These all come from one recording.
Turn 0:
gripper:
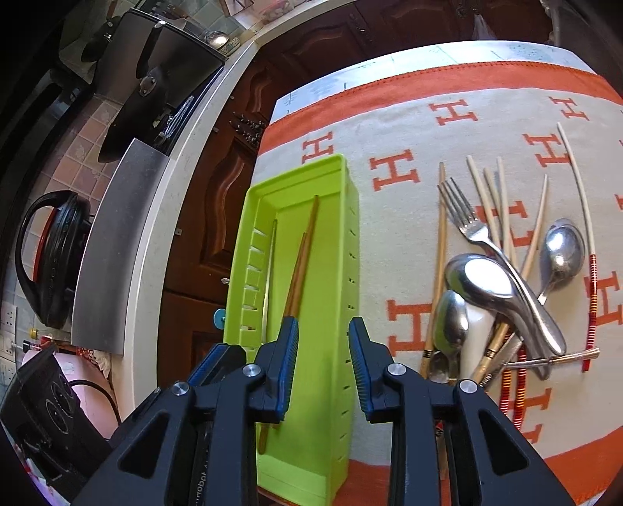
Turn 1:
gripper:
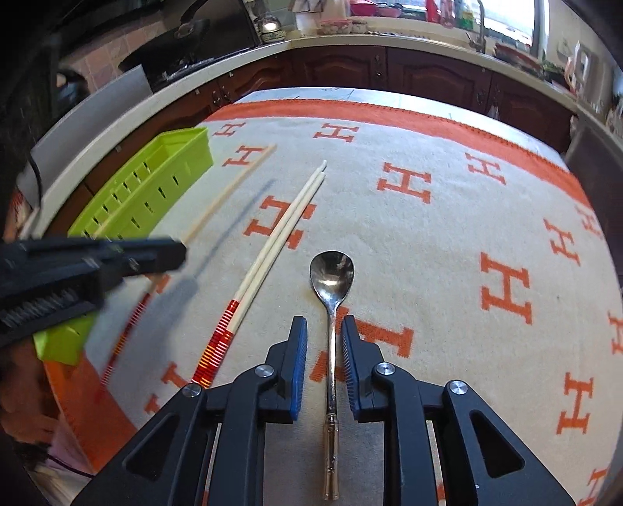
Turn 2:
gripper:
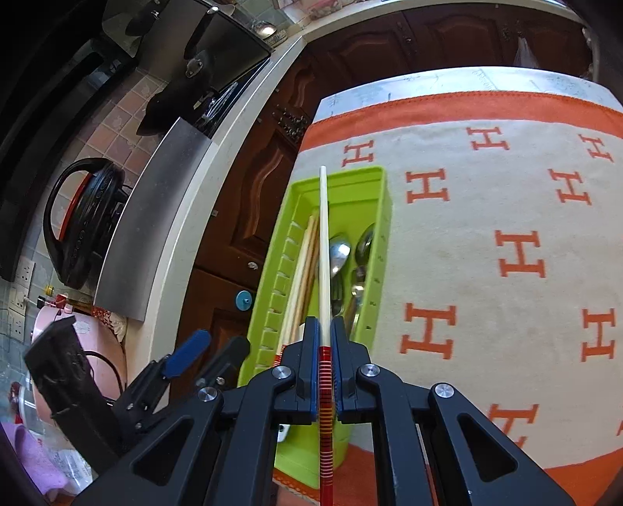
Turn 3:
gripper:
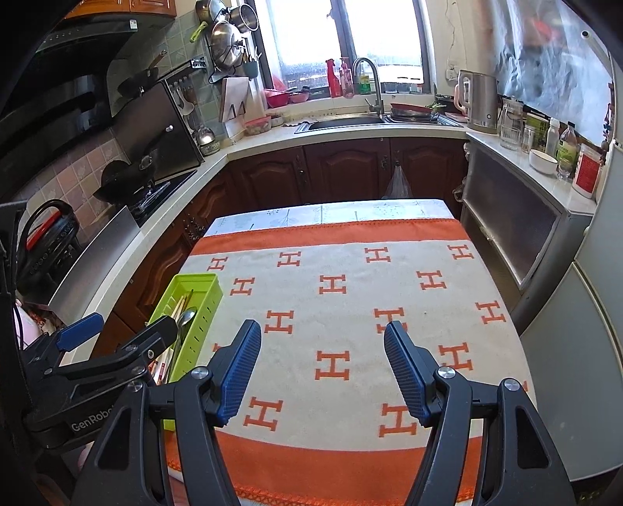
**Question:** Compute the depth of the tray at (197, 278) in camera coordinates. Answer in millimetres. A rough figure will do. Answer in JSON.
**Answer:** {"value_mm": 430}

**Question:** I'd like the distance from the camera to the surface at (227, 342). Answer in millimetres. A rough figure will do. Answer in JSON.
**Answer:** {"value_mm": 357}

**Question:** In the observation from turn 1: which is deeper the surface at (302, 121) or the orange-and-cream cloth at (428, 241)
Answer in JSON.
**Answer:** {"value": "surface at (302, 121)"}

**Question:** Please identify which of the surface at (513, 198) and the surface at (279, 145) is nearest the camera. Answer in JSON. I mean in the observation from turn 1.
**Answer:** {"value": "surface at (513, 198)"}

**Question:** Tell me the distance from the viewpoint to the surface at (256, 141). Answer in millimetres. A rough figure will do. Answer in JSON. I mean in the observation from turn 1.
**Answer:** {"value_mm": 258}

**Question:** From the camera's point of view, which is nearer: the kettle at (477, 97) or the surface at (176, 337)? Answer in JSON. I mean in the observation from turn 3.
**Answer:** {"value": "surface at (176, 337)"}

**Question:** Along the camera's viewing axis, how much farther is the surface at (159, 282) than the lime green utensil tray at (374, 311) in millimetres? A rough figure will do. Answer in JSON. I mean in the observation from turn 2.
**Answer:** {"value_mm": 82}

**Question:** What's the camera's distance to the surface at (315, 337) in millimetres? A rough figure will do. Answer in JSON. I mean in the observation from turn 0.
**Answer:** {"value_mm": 206}

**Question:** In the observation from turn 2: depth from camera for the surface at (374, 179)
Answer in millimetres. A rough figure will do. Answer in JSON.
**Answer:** {"value_mm": 227}

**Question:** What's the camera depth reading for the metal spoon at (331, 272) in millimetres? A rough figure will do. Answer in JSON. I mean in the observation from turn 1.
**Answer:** {"value_mm": 145}

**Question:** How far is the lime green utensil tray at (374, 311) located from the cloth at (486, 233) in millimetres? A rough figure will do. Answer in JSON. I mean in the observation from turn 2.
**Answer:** {"value_mm": 127}

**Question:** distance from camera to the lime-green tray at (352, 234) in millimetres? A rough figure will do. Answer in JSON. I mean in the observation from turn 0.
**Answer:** {"value_mm": 195}

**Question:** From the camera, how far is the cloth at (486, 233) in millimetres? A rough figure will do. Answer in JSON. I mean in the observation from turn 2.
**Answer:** {"value_mm": 180}

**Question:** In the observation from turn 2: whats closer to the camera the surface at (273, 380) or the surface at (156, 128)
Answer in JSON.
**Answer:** {"value": "surface at (273, 380)"}

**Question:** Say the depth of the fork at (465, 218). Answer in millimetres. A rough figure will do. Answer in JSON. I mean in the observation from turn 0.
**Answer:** {"value_mm": 166}

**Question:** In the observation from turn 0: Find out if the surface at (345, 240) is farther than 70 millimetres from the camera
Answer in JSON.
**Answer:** {"value": true}

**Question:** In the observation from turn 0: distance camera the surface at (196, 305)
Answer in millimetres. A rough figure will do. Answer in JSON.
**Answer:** {"value_mm": 341}

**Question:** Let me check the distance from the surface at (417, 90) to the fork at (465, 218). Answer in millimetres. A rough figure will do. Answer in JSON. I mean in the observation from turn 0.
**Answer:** {"value_mm": 198}

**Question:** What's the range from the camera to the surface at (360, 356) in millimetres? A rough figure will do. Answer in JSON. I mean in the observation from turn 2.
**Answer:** {"value_mm": 89}

